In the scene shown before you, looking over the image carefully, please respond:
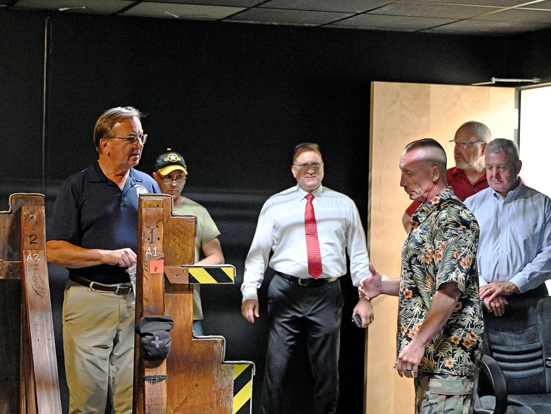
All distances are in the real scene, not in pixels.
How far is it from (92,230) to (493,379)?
207 centimetres

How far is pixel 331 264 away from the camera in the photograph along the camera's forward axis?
4.92 meters

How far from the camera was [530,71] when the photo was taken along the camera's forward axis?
5489mm

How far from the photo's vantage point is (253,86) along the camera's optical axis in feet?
17.3

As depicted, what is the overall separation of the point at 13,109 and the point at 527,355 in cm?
335

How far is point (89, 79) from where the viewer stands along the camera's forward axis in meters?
4.96

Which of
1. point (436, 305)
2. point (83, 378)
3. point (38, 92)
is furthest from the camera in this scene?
point (38, 92)

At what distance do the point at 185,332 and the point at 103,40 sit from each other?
2.70 m

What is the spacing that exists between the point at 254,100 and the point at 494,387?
2513 millimetres

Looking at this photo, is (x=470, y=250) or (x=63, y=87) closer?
(x=470, y=250)

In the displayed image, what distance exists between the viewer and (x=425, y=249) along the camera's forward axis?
10.3ft

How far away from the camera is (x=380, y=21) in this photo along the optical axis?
16.9ft

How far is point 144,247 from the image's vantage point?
2790 millimetres

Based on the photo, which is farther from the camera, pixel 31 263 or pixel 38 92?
pixel 38 92

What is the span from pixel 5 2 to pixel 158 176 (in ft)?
4.46

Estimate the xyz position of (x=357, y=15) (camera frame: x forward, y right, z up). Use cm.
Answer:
(496, 52, 122)

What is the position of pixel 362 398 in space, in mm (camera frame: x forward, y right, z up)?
(5553, 623, -1365)

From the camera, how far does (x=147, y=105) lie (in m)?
5.07

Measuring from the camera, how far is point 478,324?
3.11 m

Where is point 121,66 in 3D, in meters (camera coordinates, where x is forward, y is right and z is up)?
(5.01, -0.99, 0.90)

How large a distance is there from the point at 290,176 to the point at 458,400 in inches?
100

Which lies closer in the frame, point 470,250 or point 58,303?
point 470,250

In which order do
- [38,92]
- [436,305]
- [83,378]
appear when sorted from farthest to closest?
1. [38,92]
2. [83,378]
3. [436,305]
